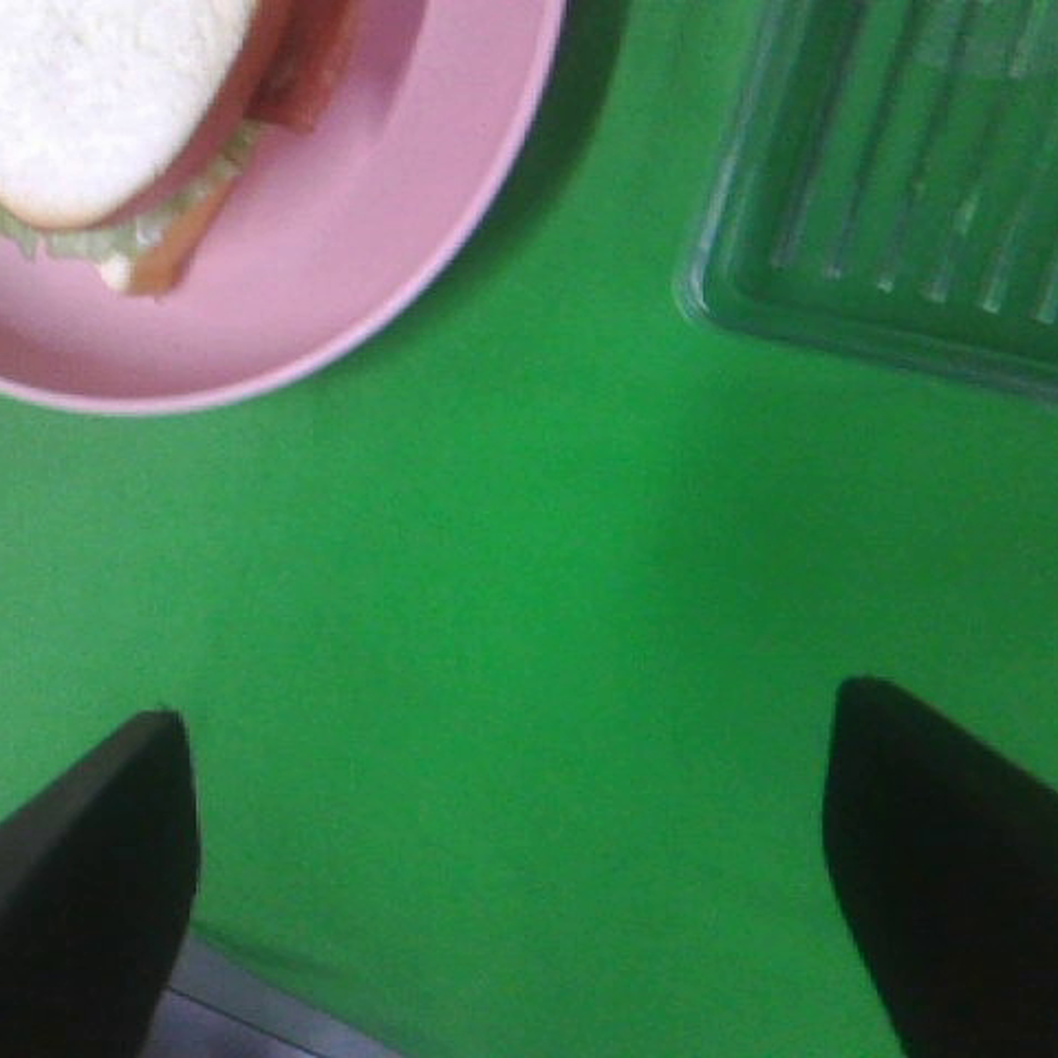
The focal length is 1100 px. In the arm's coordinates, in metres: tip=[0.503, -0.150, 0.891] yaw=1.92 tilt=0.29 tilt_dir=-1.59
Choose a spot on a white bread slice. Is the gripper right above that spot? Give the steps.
White bread slice: at (51, 109)
Going straight down, the gripper lands at: (648, 461)
Error right in the picture ~ -0.126 m
Error up in the picture ~ 0.078 m
Picture right, in the arm's axes = (cos(yaw), sin(yaw)) = (cos(1.92), sin(1.92)) = (-0.342, 0.940)
Picture up, in the arm's axes = (-sin(yaw), cos(yaw)) = (-0.940, -0.342)
Move = error right * picture right + error up * picture up = -0.126 * (-0.342, 0.940) + 0.078 * (-0.940, -0.342) = (-0.030, -0.145) m
Target = tip + move = (0.503, -0.150) + (-0.030, -0.145) = (0.473, -0.295) m
Distance to move = sqrt((-0.030)**2 + (-0.145)**2) = 0.148 m
Lined up (within 0.02 m)? 0.148 >= 0.02, so no
